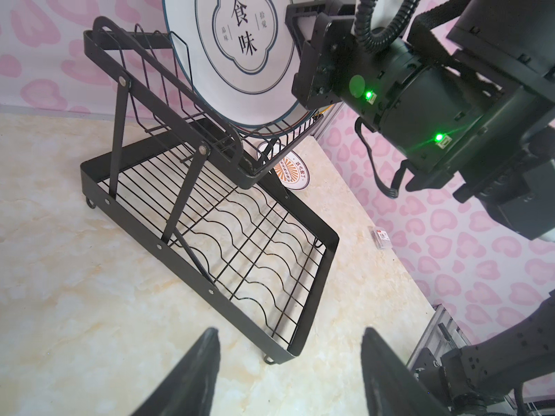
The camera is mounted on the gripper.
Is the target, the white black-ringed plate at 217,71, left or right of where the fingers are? With respect to the fingers, the white black-ringed plate at 217,71 is located on the left.
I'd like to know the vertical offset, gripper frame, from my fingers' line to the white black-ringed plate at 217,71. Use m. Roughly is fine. In the gripper's frame, the white black-ringed plate at 217,71 sits relative to its pointing line, up or down, at 0.10 m up.
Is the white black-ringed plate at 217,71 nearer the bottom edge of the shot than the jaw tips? No.
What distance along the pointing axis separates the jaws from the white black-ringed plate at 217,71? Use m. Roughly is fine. The along-axis distance from the fingertips to the white black-ringed plate at 217,71 works out to 0.29 m.
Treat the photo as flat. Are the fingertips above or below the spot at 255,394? In the photo, the fingertips are above the spot at 255,394.
